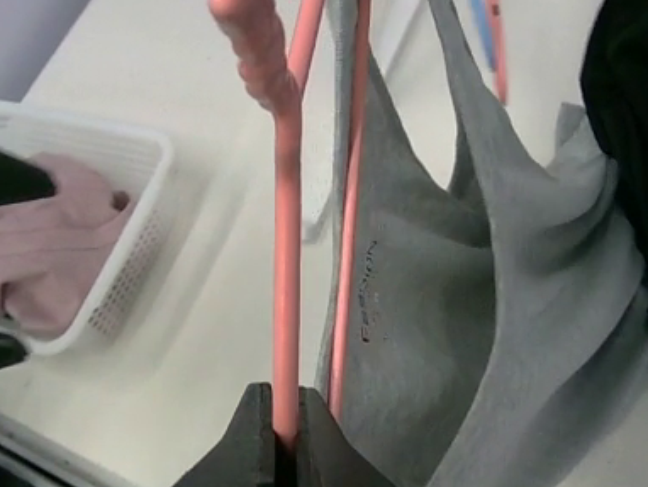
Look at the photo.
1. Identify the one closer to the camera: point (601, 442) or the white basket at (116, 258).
point (601, 442)
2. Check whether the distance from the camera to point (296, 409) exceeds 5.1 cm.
yes
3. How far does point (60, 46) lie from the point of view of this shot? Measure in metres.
0.993 m
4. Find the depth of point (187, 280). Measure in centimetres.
73.0 cm
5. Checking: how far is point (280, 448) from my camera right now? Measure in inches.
4.0 in
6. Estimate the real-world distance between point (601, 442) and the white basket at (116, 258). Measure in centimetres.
46.6 cm
